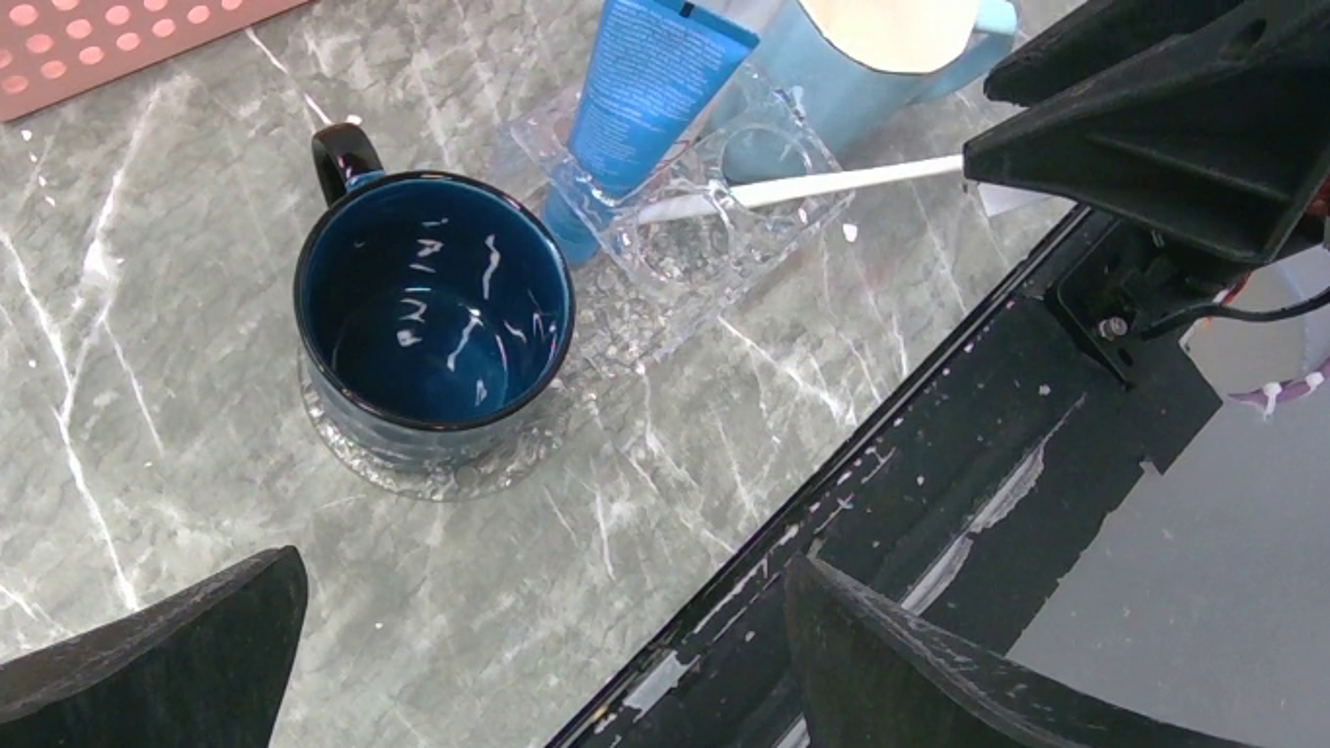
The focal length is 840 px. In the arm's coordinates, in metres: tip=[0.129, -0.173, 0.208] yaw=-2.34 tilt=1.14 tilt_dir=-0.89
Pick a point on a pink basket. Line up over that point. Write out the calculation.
Pink basket: pixel (30, 49)
Where the gripper would land: (429, 626)
Offset right in the image ≈ -0.160 m
Offset up in the image ≈ 0.198 m
Image right, in the arm's axes = (cos(yaw), sin(yaw)) = (cos(-2.34), sin(-2.34)) = (-0.696, -0.718)
Image up, in the arm's axes = (-sin(yaw), cos(yaw)) = (0.718, -0.696)
Move = offset right * image right + offset up * image up = -0.160 * (-0.696, -0.718) + 0.198 * (0.718, -0.696) = (0.254, -0.023) m
Goal = tip + move = (0.129, -0.173) + (0.254, -0.023) = (0.383, -0.196) m
Length of the move = sqrt(0.254^2 + (-0.023)^2) = 0.255 m
Lined up already (within 0.02 m)? 0.255 >= 0.02, so no
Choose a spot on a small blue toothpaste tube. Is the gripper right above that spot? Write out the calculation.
Small blue toothpaste tube: pixel (666, 53)
Where the gripper would land: (429, 626)
Offset right in the image ≈ 0.046 m
Offset up in the image ≈ 0.161 m
Image right, in the arm's axes = (cos(yaw), sin(yaw)) = (cos(-2.34), sin(-2.34)) = (-0.696, -0.718)
Image up, in the arm's axes = (-sin(yaw), cos(yaw)) = (0.718, -0.696)
Move = offset right * image right + offset up * image up = 0.046 * (-0.696, -0.718) + 0.161 * (0.718, -0.696) = (0.084, -0.145) m
Goal = tip + move = (0.129, -0.173) + (0.084, -0.145) = (0.213, -0.318) m
Length of the move = sqrt(0.084^2 + (-0.145)^2) = 0.168 m
Lined up (within 0.02 m)? 0.168 >= 0.02, so no
